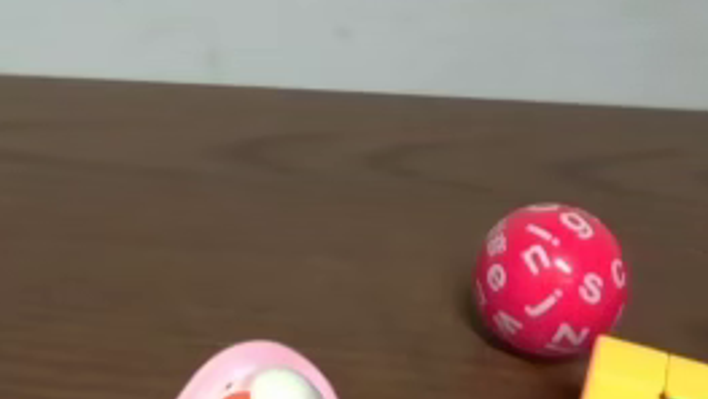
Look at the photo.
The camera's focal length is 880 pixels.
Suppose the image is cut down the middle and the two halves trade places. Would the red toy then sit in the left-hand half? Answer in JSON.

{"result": "yes"}

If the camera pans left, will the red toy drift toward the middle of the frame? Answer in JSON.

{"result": "no"}

